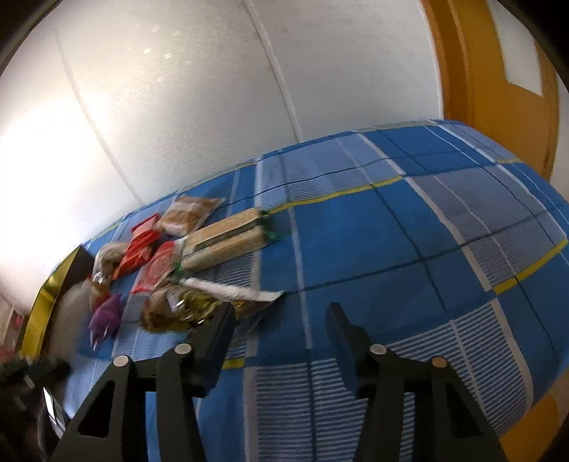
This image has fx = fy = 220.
Which one's nearer, the spot at (252,127) or the spot at (371,290)?
A: the spot at (371,290) B: the spot at (252,127)
A

camera to the spot at (286,402) longer than camera to the spot at (356,225)?
A: Yes B: No
B

Is the spot at (233,279) further back in the scene than the spot at (412,361)?
A: Yes B: No
A

